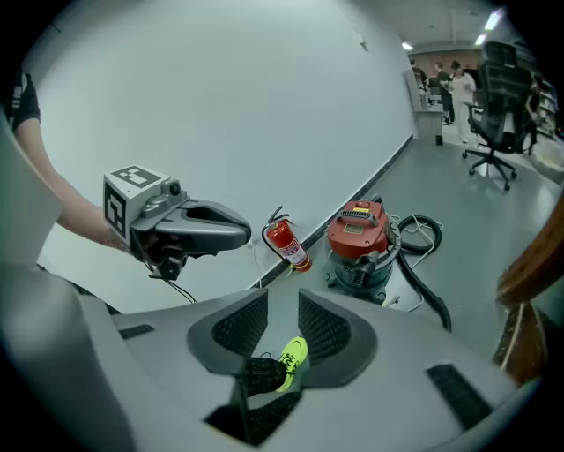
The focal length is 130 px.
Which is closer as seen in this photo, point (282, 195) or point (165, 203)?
point (165, 203)

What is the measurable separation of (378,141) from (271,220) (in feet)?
4.097

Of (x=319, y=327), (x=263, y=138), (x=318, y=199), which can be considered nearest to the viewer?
(x=319, y=327)

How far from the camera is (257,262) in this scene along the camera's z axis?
2.762 ft

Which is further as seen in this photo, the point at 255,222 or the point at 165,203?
the point at 255,222

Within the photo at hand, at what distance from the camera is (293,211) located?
2.670 ft

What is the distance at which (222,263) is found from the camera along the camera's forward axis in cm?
72.8

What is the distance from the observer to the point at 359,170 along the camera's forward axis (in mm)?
959

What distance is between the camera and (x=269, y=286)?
2.983 feet

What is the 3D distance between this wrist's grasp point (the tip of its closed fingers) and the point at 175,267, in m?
0.124

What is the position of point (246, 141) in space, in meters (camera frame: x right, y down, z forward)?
(-0.166, -0.389, 0.545)

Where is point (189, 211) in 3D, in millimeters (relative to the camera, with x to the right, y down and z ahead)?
(-127, -19, 159)

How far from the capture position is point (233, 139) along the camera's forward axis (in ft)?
1.695

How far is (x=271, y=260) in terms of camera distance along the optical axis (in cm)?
89.1

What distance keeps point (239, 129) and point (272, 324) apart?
106.5cm

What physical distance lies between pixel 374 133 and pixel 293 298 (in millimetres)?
1493

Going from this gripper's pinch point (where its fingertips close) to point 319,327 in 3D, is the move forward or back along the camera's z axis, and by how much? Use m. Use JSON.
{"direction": "back", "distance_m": 0.030}

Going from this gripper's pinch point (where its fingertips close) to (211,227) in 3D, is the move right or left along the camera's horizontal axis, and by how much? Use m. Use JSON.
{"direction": "left", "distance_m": 0.066}

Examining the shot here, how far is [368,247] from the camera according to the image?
35.7 centimetres

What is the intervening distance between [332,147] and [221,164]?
0.686 meters

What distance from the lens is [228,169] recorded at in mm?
560

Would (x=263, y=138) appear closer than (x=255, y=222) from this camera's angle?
Yes

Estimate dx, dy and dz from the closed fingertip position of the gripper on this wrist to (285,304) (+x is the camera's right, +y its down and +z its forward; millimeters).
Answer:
(27, 446, 657)

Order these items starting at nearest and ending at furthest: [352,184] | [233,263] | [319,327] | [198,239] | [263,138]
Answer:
[319,327], [198,239], [263,138], [233,263], [352,184]

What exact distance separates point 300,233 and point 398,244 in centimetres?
60.4

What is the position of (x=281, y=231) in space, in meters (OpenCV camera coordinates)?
(-0.002, 0.033, 0.674)

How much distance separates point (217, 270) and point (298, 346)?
23.99 inches
